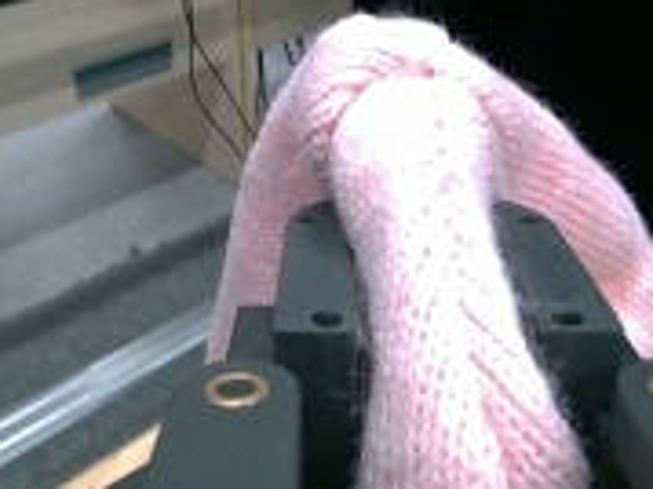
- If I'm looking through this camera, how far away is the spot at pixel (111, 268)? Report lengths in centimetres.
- Approximately 159.9 cm.
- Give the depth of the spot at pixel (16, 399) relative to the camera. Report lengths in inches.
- Approximately 52.0 in.
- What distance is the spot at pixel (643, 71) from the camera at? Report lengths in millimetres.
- Approximately 1304 mm.
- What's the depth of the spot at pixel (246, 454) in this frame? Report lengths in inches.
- Approximately 2.5 in.
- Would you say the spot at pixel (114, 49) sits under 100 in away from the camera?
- Yes.
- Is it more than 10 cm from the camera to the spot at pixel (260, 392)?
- No.
